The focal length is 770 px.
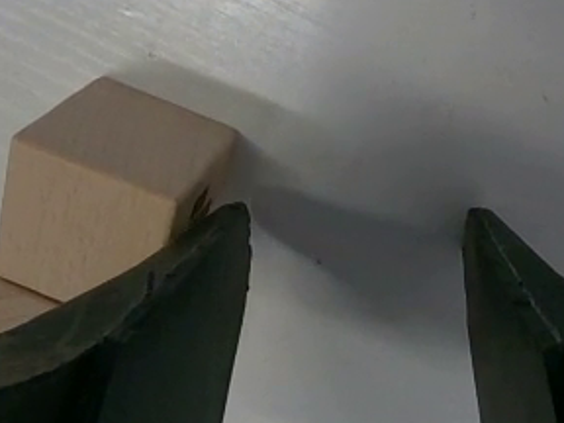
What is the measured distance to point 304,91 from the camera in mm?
143

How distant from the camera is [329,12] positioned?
13.5 cm

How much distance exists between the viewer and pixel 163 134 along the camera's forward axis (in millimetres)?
143

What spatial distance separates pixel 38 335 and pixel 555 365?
0.185ft

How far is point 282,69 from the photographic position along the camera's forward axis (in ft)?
0.47

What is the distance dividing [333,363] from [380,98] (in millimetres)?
64

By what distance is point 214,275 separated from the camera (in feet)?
0.41

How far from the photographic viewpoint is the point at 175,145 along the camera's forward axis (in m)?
0.14

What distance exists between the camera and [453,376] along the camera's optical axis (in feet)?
0.55

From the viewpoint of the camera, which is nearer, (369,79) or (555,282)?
(555,282)

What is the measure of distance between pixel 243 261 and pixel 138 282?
0.04m

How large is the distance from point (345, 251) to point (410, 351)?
0.03 metres

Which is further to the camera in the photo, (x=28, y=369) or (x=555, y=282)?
(x=555, y=282)

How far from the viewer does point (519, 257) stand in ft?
0.37

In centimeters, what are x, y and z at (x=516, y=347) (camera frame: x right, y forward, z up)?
(2.8, 9.1, -1.6)

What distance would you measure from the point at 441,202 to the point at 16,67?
8.8 centimetres

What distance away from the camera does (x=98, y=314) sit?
9.8 cm

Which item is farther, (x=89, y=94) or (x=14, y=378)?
(x=89, y=94)

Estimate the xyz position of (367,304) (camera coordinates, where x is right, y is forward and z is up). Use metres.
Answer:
(0.018, 0.163, -0.019)

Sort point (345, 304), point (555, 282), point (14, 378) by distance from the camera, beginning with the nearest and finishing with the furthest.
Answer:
point (14, 378)
point (555, 282)
point (345, 304)

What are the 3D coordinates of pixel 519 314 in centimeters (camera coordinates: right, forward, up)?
(2.9, 9.1, -1.2)

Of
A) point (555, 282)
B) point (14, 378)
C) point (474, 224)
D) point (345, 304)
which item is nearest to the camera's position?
point (14, 378)
